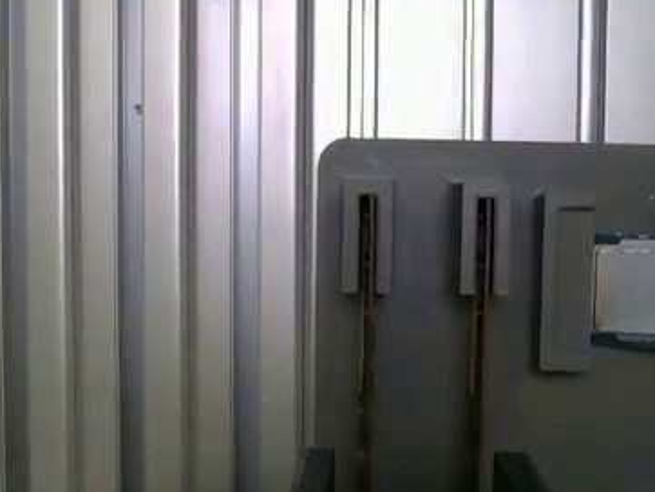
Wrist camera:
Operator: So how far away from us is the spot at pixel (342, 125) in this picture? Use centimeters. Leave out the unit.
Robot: 24.3
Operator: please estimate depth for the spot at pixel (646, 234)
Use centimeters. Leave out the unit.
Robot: 23.2
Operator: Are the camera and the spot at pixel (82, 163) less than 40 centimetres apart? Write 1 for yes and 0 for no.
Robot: 1
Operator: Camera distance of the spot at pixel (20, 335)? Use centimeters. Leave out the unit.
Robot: 25.1
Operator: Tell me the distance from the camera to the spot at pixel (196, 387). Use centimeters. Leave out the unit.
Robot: 24.9
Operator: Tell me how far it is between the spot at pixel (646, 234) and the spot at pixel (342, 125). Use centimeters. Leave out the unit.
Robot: 10.8
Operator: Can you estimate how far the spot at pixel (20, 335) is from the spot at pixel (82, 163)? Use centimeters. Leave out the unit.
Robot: 6.3
